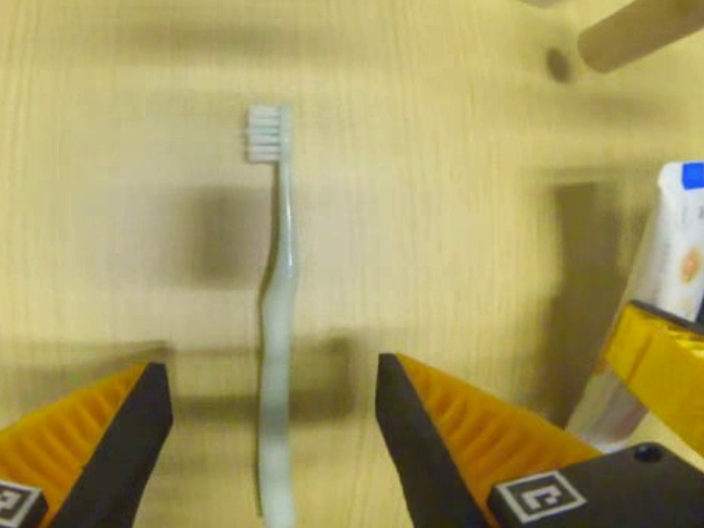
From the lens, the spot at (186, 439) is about 178 mm away.
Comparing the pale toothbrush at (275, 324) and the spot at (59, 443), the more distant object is the pale toothbrush at (275, 324).
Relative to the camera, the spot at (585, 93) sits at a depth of 218 mm.
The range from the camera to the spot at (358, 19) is 183 mm.
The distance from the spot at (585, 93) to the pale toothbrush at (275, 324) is 193 mm.
